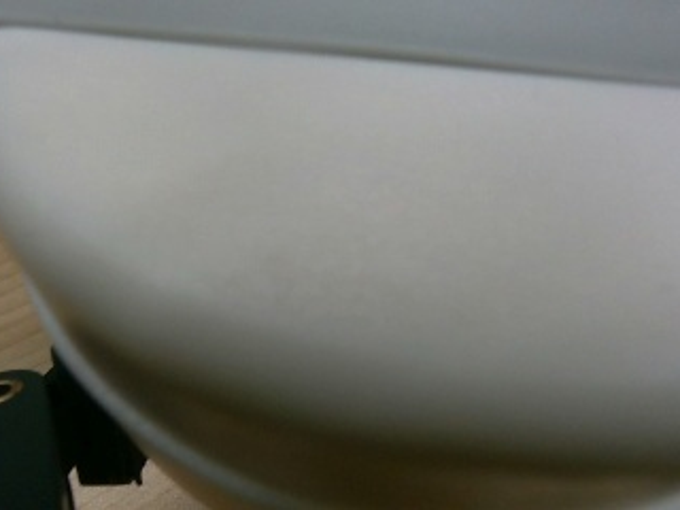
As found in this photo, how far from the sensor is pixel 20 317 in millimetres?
144

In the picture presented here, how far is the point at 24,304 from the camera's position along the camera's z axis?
0.147 m

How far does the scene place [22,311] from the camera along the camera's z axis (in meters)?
0.145

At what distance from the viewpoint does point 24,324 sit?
0.143 meters
